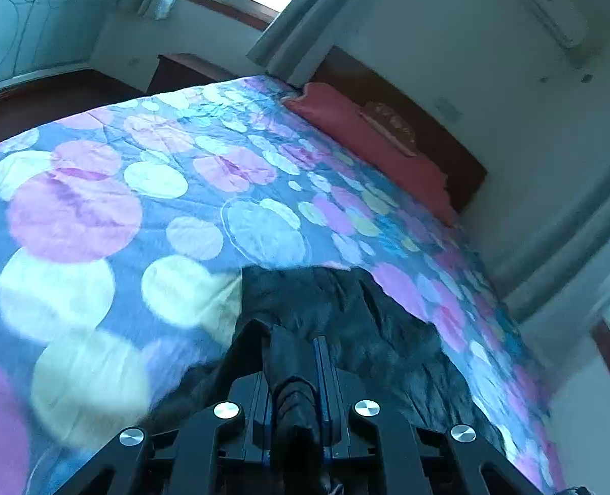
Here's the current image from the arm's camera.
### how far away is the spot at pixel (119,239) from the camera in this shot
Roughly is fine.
31 centimeters

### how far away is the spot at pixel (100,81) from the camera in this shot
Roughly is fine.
166 centimeters

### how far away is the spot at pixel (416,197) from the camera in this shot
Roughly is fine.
140 centimeters

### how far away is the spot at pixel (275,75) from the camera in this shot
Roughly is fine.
153 centimeters

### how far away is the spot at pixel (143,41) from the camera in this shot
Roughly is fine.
154 centimeters

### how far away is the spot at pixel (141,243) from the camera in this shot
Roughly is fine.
32 centimeters

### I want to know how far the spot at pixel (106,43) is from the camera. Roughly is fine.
153 centimeters

